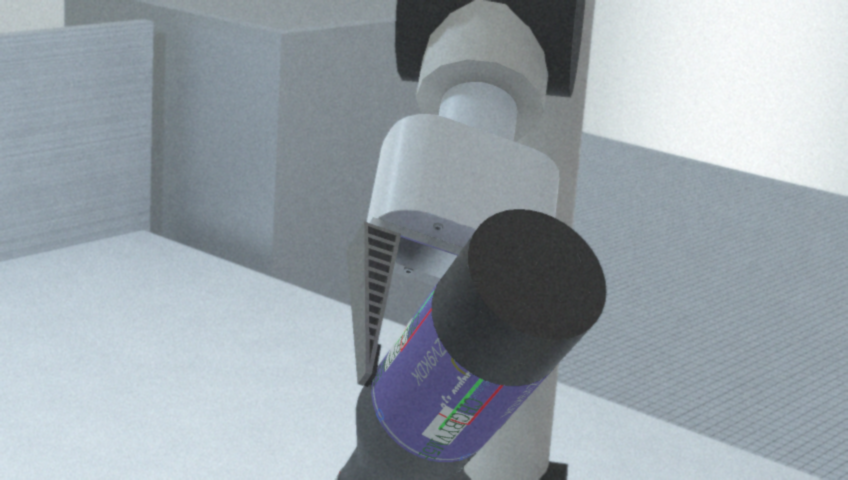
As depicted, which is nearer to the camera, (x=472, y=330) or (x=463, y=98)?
(x=472, y=330)

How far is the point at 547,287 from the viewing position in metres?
0.610

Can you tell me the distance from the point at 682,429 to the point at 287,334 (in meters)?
0.478

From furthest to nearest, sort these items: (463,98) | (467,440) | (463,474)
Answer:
(463,474)
(463,98)
(467,440)

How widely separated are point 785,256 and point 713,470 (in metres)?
3.457

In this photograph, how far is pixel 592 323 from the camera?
0.609m

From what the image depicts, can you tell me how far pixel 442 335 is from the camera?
0.626 metres

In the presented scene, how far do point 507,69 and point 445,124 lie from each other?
0.053 m

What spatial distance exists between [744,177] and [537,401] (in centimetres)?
484.5

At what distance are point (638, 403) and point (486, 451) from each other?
8.402 ft

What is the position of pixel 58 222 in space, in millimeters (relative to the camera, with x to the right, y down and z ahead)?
(-483, -23, 2049)

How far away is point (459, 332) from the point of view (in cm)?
61.5

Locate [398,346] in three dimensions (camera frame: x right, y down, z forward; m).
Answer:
(-0.011, 0.046, 0.668)

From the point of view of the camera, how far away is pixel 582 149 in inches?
239.60

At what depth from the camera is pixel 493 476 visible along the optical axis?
1.145 metres

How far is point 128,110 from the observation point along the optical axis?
2093 mm

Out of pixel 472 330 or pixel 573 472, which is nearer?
pixel 472 330

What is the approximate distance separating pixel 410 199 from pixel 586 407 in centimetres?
97.6

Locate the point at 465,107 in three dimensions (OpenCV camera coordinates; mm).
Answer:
(21, -67, 783)

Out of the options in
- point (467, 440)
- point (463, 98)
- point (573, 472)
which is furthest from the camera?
point (573, 472)

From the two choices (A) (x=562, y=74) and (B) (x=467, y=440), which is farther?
(A) (x=562, y=74)

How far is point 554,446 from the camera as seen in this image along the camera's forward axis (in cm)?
156.4

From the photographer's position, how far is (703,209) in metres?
5.353
